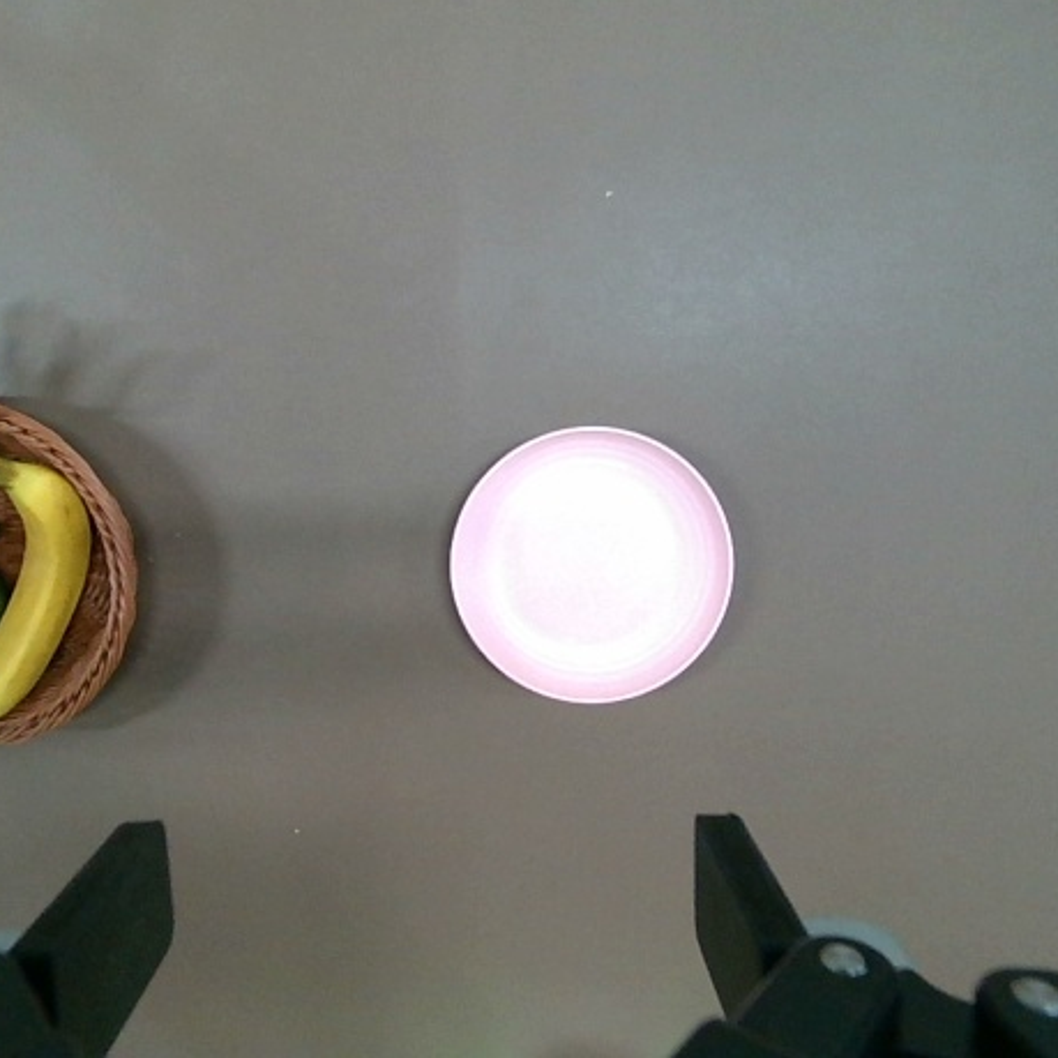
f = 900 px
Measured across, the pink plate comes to 19.5 centimeters.
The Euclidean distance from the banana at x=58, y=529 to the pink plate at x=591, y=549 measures 36.5 centimeters.
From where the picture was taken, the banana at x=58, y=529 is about 60.1 centimeters away.
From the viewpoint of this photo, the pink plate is 63.1 centimeters away.
